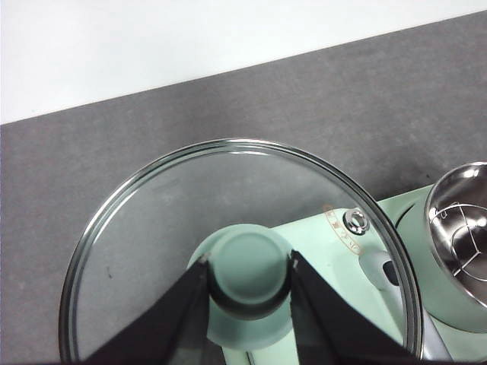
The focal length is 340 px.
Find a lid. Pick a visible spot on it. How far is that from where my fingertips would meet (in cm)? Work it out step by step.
Where the fingertips would meet: at (251, 265), depth: about 12.3 cm
Lid: at (129, 277), depth: about 35.4 cm
Forward = object depth - fingertip depth = 35.4 - 12.3 = 23.1 cm
Right of the fingertips: about -12.3 cm
Down from the fingertips: about 6.7 cm
Straight-line distance = sqrt(forward^2 + right^2 + down^2) = sqrt(23.1^2 + (-12.3)^2 + 6.7^2) = 27.0 cm
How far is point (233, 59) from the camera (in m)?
0.575
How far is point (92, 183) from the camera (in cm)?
49.3
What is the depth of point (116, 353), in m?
0.070
